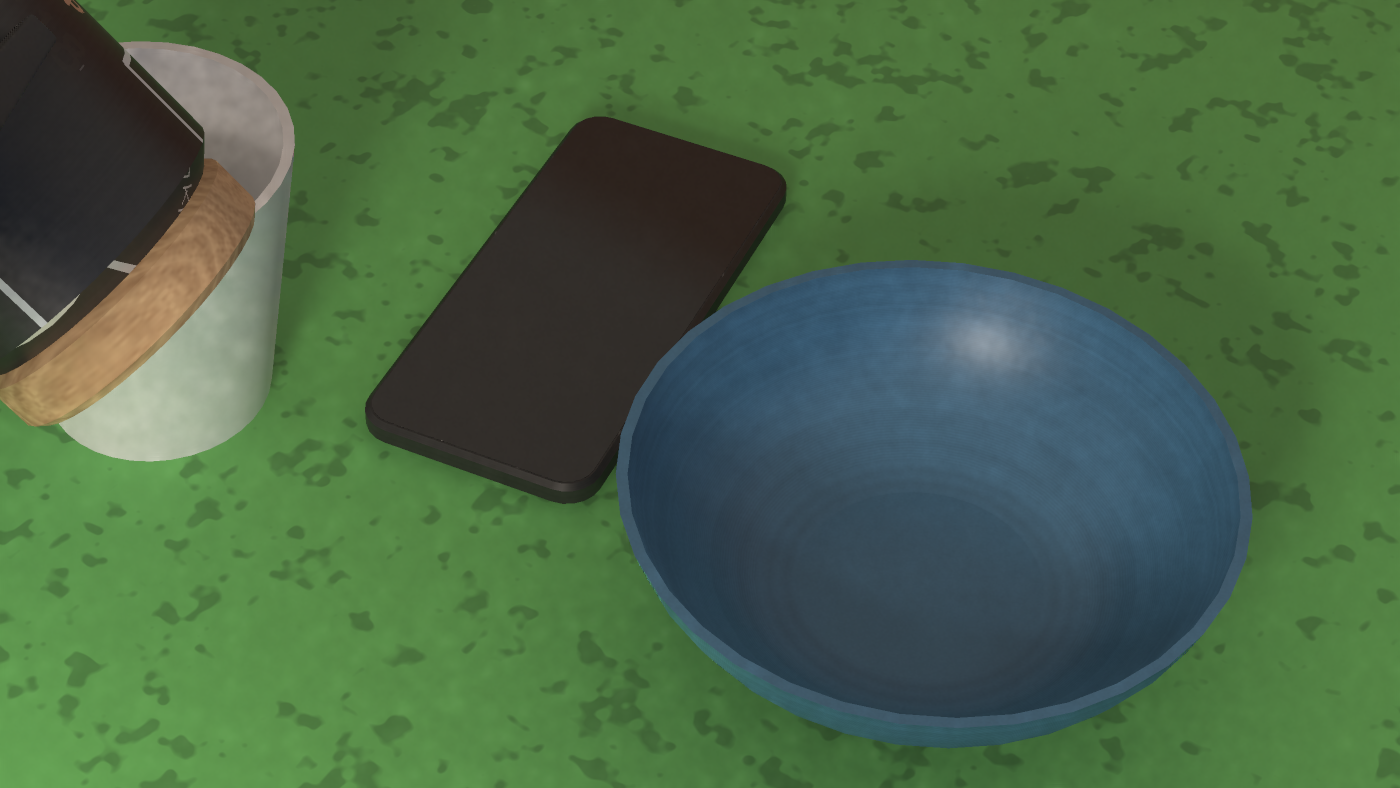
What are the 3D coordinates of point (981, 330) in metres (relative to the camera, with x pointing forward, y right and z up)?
(0.779, 0.078, 0.018)

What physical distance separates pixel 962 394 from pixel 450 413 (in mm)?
143

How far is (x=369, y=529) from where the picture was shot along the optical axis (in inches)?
30.06

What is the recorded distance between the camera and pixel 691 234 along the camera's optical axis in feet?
2.749

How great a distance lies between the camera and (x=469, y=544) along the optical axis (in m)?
0.760

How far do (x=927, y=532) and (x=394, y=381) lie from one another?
0.156m

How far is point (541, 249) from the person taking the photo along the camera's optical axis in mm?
832

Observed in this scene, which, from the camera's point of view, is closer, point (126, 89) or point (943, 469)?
point (126, 89)

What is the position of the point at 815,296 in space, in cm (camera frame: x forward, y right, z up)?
(77.2, 3.2, 2.7)

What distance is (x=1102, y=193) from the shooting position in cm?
86.7

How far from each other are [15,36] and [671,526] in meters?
0.258

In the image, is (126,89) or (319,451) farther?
(319,451)

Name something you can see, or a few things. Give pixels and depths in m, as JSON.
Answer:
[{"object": "bowl", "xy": [933, 501], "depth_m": 0.770}]

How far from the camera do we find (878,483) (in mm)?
774

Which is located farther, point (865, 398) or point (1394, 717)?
point (865, 398)

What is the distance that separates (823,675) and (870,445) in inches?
3.19

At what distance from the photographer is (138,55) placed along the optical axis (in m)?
0.770

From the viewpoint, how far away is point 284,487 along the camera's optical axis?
77.4 centimetres
